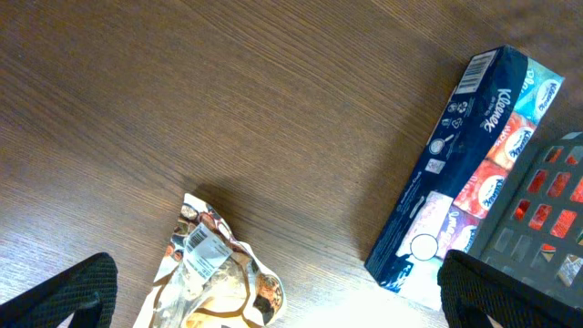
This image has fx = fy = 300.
| depth to the snack pouch at column 217, row 290 | 269 mm |
| the snack pouch at column 217, row 290 / the long tissue pack at column 506, row 89 distance | 331 mm |
| true length of the long tissue pack at column 506, row 89 | 262 mm |
